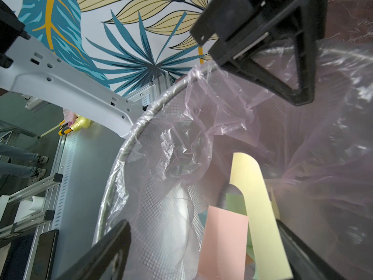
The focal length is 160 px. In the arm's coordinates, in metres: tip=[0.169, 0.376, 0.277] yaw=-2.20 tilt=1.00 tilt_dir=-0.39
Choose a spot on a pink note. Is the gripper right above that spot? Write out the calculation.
Pink note: pixel (223, 243)
Where the gripper would land: (232, 227)
Error right in the image ~ -0.012 m
Error up in the image ~ -0.015 m
Image right, in the arm's axes = (cos(yaw), sin(yaw)) = (cos(-2.20), sin(-2.20)) = (-0.589, -0.808)
Image up, in the arm's axes = (-sin(yaw), cos(yaw)) = (0.808, -0.589)
Move = error right * image right + error up * image up = -0.012 * (-0.589, -0.808) + (-0.015) * (0.808, -0.589) = (-0.005, 0.019) m
Goal = tip + move = (0.169, 0.376) + (-0.005, 0.019) = (0.164, 0.395) m
Length of the move = sqrt((-0.005)**2 + 0.019**2) = 0.01965 m
Lined up (within 0.02 m)? 0.01965 < 0.02, so yes
